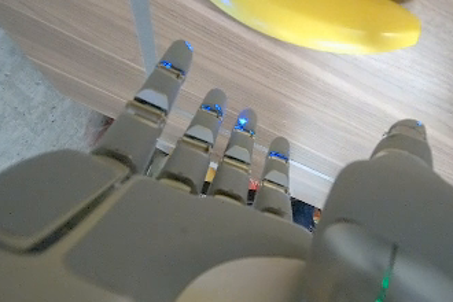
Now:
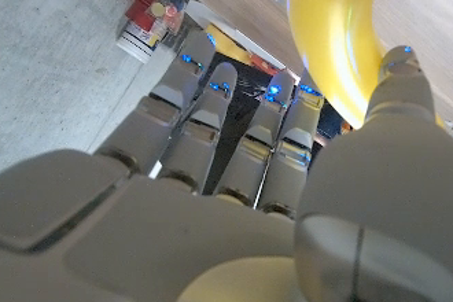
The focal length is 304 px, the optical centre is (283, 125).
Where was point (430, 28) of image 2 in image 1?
[349, 142]
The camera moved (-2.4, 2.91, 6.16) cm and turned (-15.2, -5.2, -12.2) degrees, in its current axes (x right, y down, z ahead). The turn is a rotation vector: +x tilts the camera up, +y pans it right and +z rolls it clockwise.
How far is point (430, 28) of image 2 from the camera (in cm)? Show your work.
Match in image 1: (349, 142)
Lens distortion: small, but non-square pixels can throw off triangulation
Depth ≈ 29.0 cm
